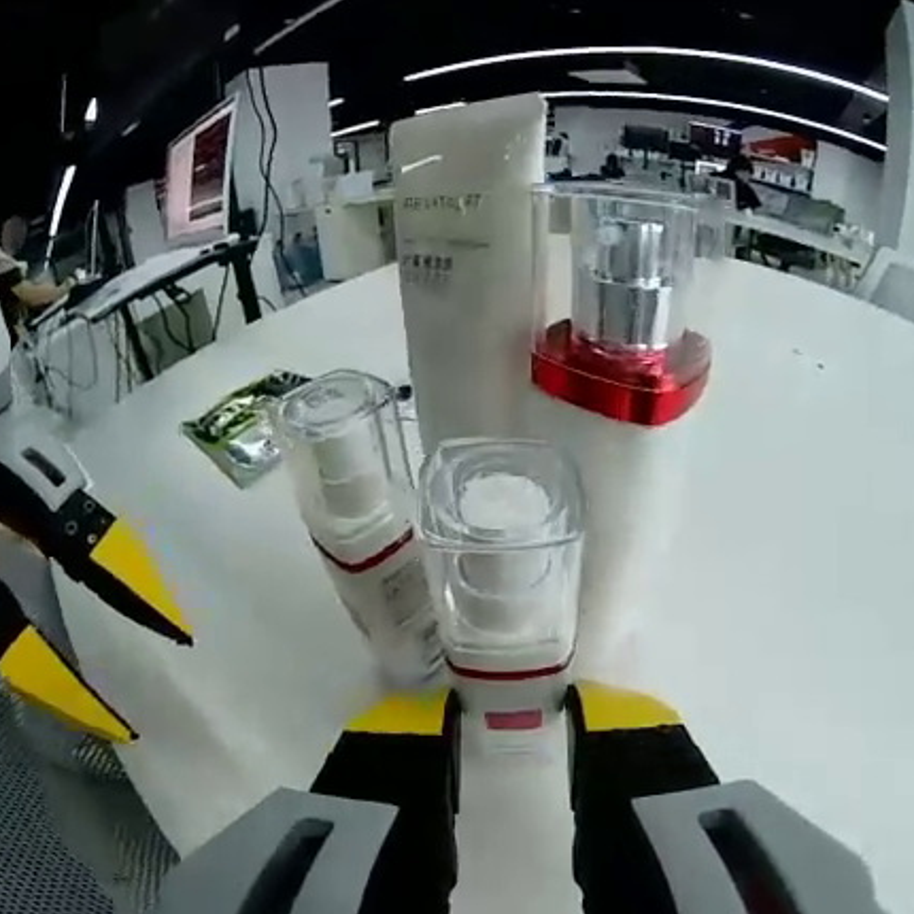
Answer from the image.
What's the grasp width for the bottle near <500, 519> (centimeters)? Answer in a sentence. Side to side, the width of the bottle near <500, 519> is about 2.8 centimeters.
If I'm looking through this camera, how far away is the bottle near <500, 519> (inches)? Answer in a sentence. Relative to the camera, the bottle near <500, 519> sits at a depth of 3.0 inches.
